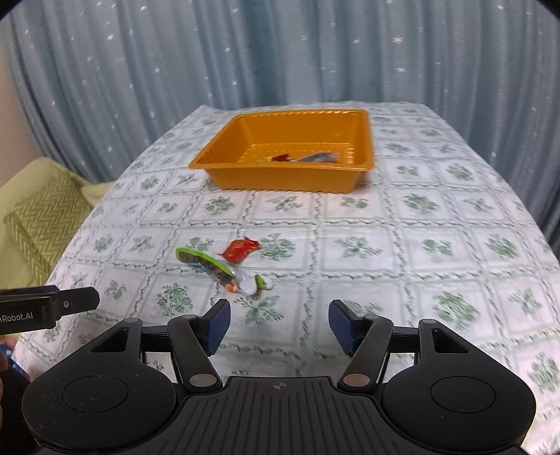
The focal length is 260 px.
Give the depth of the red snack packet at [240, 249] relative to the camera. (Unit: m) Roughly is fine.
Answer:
0.30 m or so.
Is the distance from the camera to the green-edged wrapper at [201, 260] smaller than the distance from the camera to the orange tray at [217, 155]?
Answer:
Yes.
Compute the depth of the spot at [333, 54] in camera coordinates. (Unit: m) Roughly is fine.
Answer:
The depth is 0.64 m.
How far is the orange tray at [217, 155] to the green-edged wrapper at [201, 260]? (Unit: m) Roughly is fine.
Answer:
Somewhere around 0.23 m.
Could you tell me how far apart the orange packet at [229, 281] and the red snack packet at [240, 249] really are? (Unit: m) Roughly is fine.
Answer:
approx 0.05 m
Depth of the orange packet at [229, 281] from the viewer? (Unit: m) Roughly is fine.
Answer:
Somewhere near 0.27 m.
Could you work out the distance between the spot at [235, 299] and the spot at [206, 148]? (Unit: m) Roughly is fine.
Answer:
Roughly 0.28 m.
